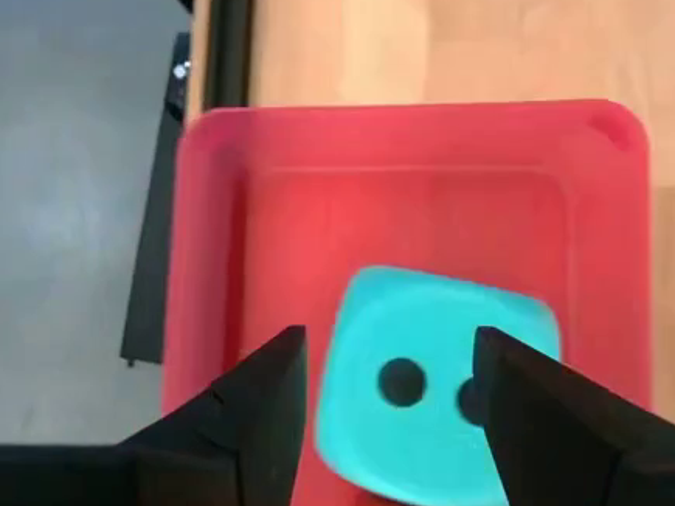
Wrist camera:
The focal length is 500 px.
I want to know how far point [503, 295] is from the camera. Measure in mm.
~207 mm
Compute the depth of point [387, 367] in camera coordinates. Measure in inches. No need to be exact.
~8 in
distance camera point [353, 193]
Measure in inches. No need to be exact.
~10 in
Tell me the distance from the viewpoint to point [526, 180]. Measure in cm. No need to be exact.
~25 cm
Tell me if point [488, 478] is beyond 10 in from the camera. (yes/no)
no
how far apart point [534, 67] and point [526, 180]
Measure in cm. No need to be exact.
~6 cm
